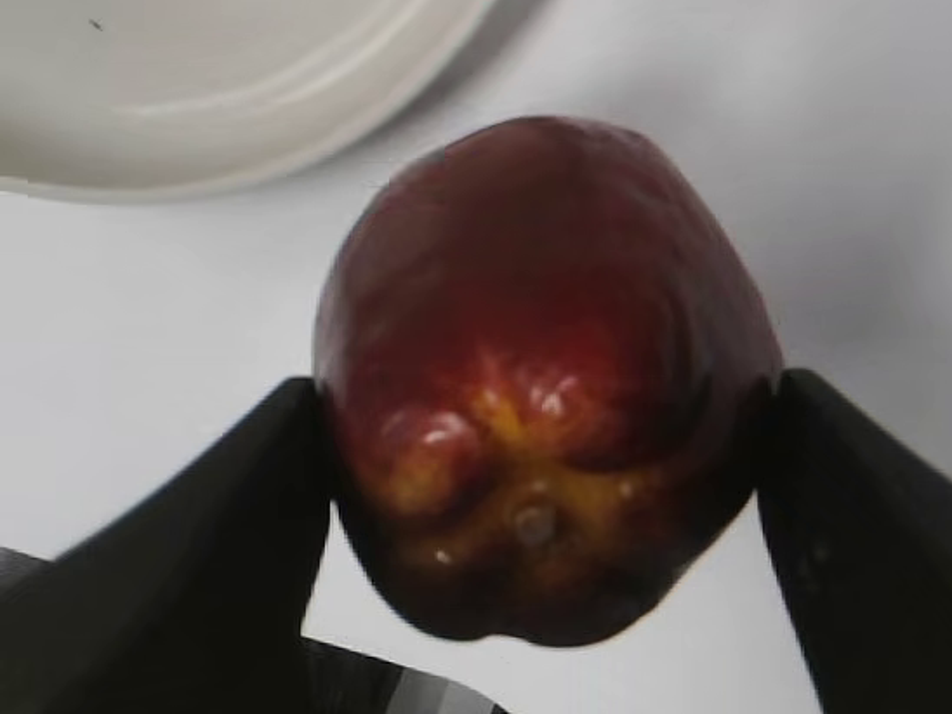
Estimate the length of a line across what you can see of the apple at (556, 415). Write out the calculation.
Actual size ≈ 6.7 cm
Edge pixels: (502, 123), (599, 640)
Size in pixels = √((599 - 502)² + (640 - 123)²) = 526 px
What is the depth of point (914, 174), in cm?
19.4
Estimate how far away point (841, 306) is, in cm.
20.8
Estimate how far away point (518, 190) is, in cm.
10.2
